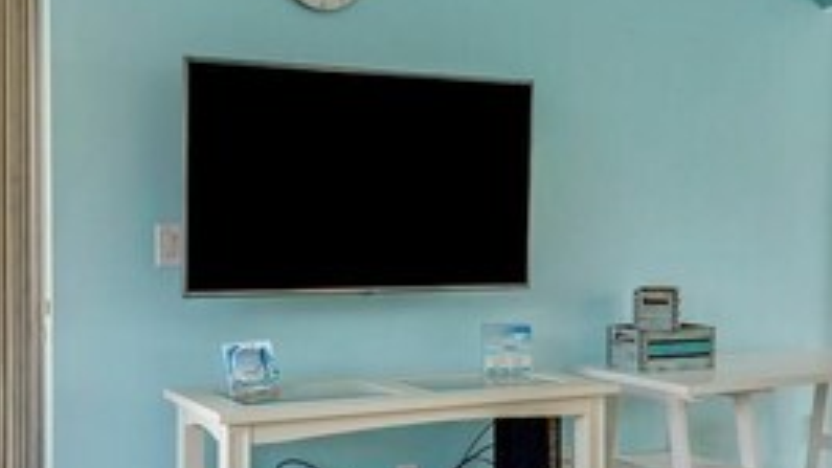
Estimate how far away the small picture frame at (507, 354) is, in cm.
305.3
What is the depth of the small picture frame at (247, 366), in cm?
265.2
